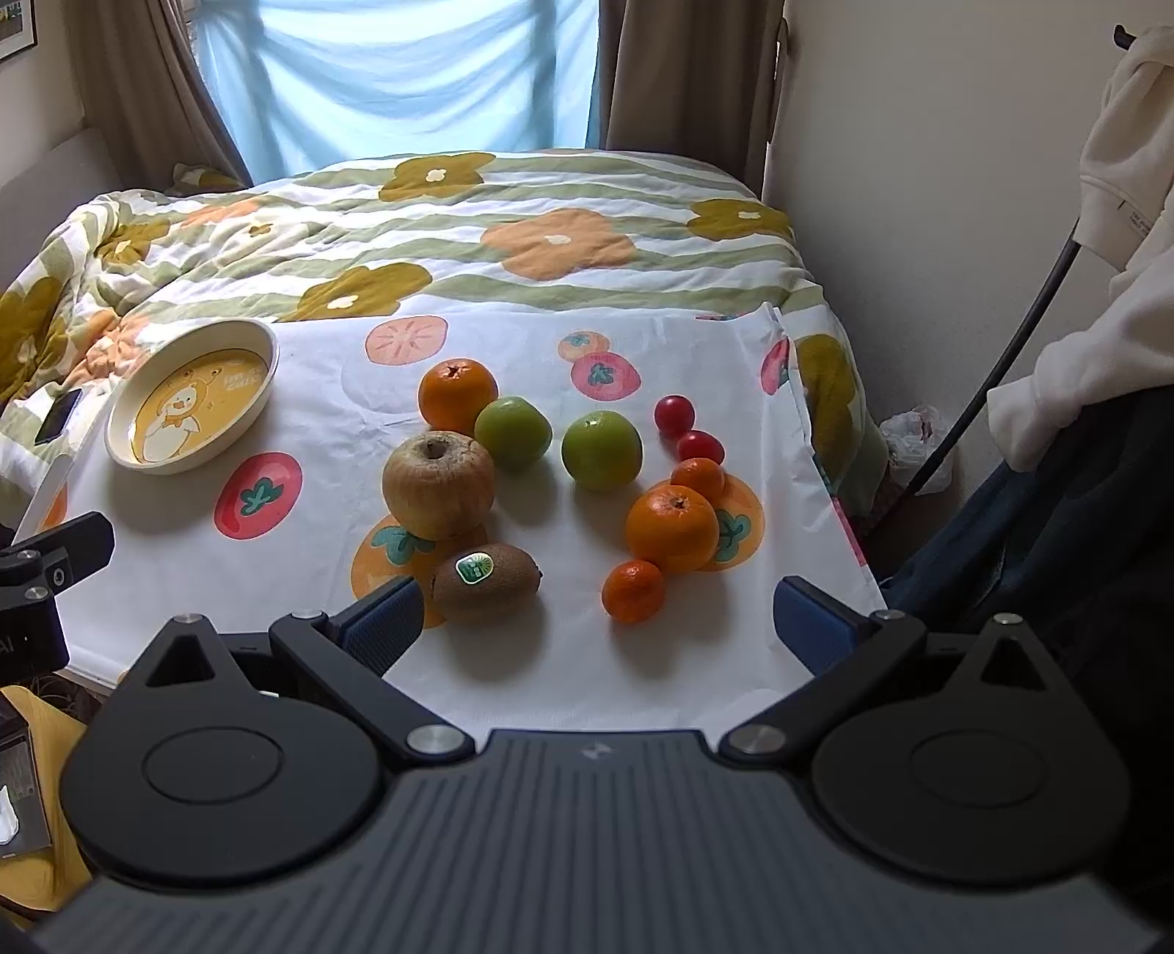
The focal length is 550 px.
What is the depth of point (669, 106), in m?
1.30
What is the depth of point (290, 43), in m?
1.11
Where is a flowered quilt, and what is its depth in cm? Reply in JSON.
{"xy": [560, 230], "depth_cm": 98.7}
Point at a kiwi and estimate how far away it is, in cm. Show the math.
Pixel: (491, 577)
Edges: (472, 550), (497, 614)
Size in pixels = √((497 - 472)² + (614 - 550)²) = 69 px
Physical size ≈ 3.9 cm
Distance from the camera = focal length × physical size / size in pixels = 550 × 3.9 / 69 = 31.1 cm
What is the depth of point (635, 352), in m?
0.48
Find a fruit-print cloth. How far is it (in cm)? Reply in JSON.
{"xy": [706, 660], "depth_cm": 30.0}
